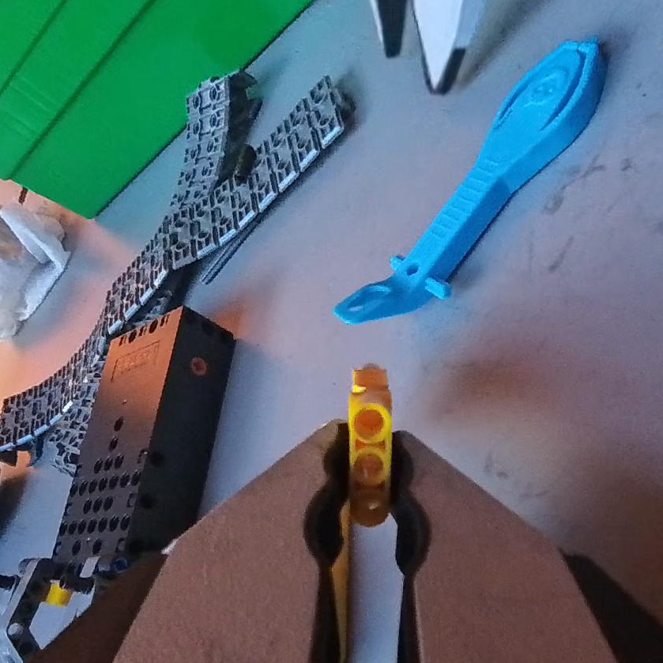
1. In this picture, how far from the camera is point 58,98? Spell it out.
three hundred eighty-seven millimetres
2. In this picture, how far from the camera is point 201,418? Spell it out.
two hundred forty-four millimetres
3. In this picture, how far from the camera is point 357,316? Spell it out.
one hundred eighty-six millimetres
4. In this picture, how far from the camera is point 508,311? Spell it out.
one hundred seventy-three millimetres
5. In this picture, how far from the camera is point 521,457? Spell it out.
one hundred forty-seven millimetres
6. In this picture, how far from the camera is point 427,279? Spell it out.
one hundred eighty-seven millimetres
